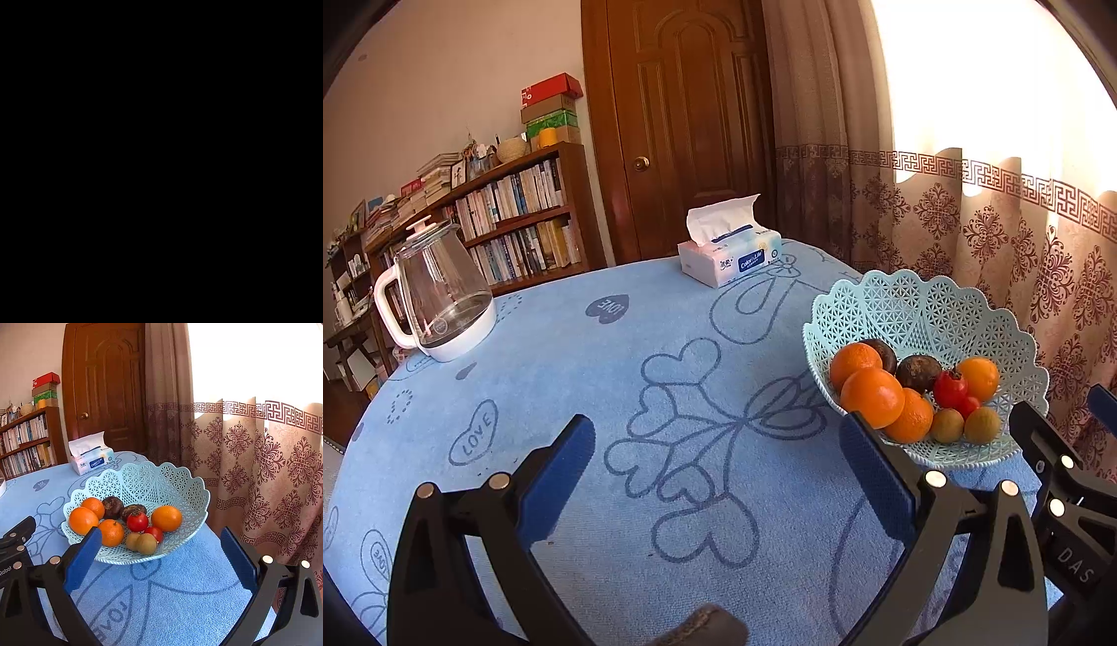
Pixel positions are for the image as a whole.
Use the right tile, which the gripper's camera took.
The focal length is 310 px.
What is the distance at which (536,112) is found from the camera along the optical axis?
0.85 m

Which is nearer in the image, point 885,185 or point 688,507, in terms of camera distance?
point 688,507

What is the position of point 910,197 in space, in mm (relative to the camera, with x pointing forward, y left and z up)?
(592, -478, 324)

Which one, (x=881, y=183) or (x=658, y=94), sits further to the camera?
(x=658, y=94)

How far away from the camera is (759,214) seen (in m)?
1.33

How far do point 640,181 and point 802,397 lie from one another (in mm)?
1281

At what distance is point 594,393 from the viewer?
251 mm

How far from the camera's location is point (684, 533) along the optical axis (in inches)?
5.81

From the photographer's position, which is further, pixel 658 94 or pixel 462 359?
pixel 658 94

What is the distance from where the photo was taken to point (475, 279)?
34.6 centimetres

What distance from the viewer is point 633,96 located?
1.01m

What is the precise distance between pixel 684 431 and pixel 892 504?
167 millimetres

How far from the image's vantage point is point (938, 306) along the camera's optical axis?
24.9cm

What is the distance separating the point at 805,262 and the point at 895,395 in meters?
0.31

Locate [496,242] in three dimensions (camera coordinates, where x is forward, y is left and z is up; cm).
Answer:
(109.3, 101.3, 39.0)

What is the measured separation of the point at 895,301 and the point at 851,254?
2.671 ft

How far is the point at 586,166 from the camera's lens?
3.718ft
